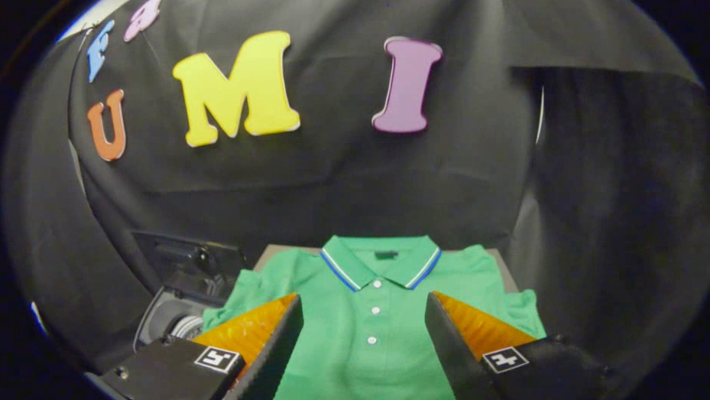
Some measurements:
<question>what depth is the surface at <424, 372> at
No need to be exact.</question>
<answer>15cm</answer>
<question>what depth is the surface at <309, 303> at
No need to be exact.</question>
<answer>25cm</answer>
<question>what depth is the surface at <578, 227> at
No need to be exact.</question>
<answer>37cm</answer>
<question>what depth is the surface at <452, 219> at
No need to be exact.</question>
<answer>68cm</answer>
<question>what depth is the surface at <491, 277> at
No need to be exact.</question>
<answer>24cm</answer>
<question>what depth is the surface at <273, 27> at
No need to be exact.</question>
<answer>44cm</answer>
